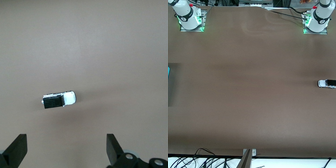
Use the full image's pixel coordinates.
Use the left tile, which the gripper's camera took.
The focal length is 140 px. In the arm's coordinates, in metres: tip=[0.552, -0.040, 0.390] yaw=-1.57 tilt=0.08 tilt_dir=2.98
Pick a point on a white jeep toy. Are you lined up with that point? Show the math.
White jeep toy: at (59, 99)
Where the gripper would land: (74, 84)
Error right in the picture ≈ -0.057 m
Error up in the picture ≈ -0.049 m
Picture right, in the arm's axes = (cos(yaw), sin(yaw)) = (cos(-1.57), sin(-1.57)) = (0.001, -1.000)
Picture up, in the arm's axes = (-sin(yaw), cos(yaw)) = (1.000, 0.001)
Move = error right * picture right + error up * picture up = -0.057 * (0.001, -1.000) + (-0.049) * (1.000, 0.001) = (-0.049, 0.057) m
Goal = tip + move = (0.552, -0.040) + (-0.049, 0.057) = (0.503, 0.017) m
Distance to move = sqrt((-0.049)^2 + 0.057^2) = 0.075 m
Lined up (within 0.02 m)? 0.075 >= 0.02, so no
